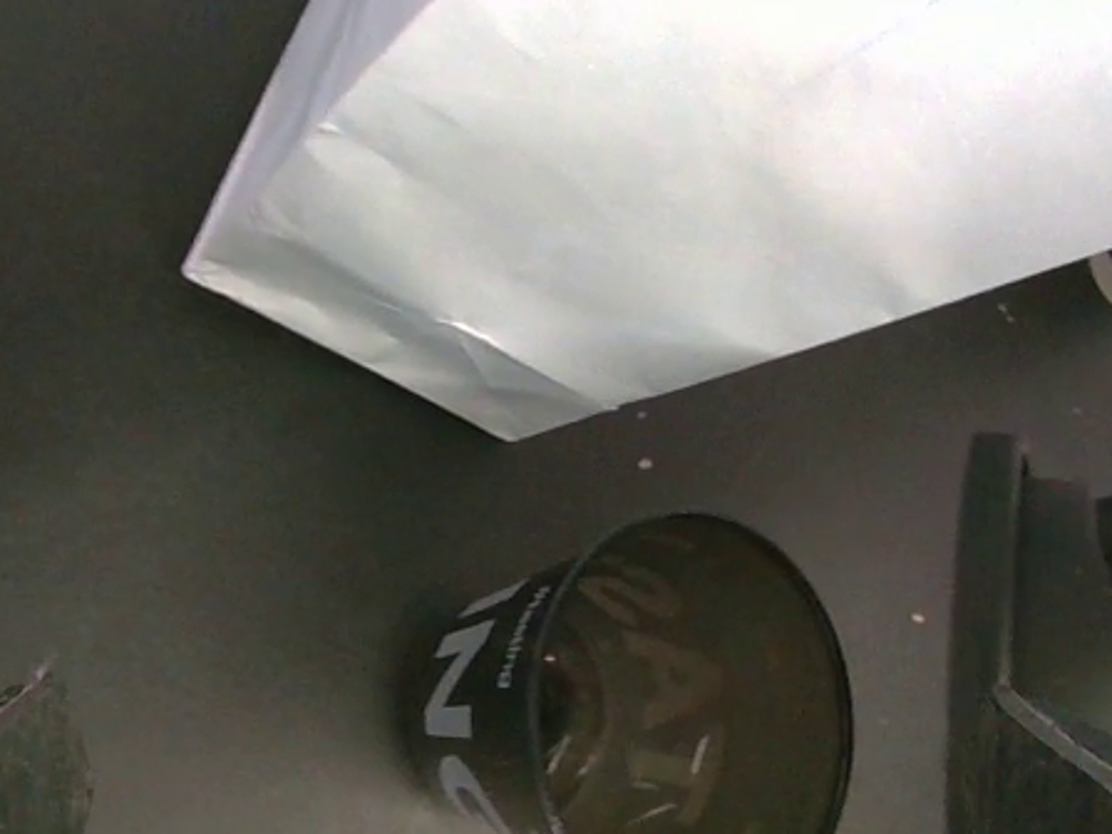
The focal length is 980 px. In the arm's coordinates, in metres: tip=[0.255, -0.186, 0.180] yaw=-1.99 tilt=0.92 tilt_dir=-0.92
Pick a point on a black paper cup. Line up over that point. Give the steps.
Black paper cup: at (636, 711)
Going straight down, the gripper lands at: (155, 735)
Gap right in the picture ≈ 0.125 m
Gap up in the picture ≈ 0.007 m
Picture right, in the arm's axes = (cos(yaw), sin(yaw)) = (cos(-1.99), sin(-1.99)) = (-0.407, -0.913)
Picture up, in the arm's axes = (-sin(yaw), cos(yaw)) = (0.913, -0.407)
Move = gap right × picture right + gap up × picture up = 0.125 × (-0.407, -0.913) + 0.007 × (0.913, -0.407) = (-0.044, -0.117) m
New position = tip + move = (0.255, -0.186) + (-0.044, -0.117) = (0.211, -0.303) m
Length of the move = √((-0.044)² + (-0.117)²) = 0.125 m
Lined up to begin with (within 0.02 m)? 0.125 ≥ 0.02, so no
